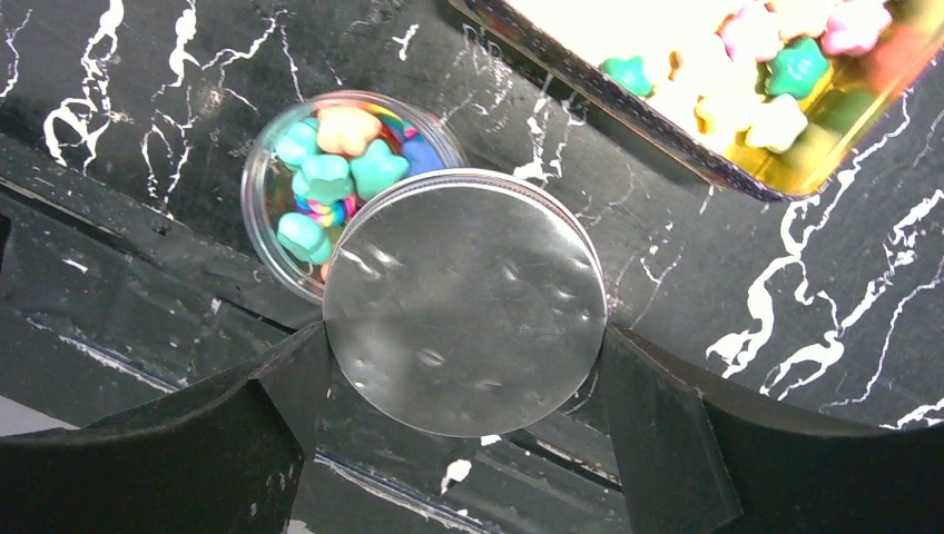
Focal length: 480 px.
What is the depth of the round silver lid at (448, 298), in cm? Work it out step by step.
Actual size: about 7.9 cm
Opposite edges: (332, 272), (603, 334)
Size in pixels = sqrt((603 - 332)^2 + (334 - 272)^2) = 278 px
Depth = focal length * actual size / size in pixels = 480 * 7.9 / 278 = 13.6 cm
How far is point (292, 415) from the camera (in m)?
0.112
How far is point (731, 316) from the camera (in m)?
0.248
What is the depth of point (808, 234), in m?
0.234
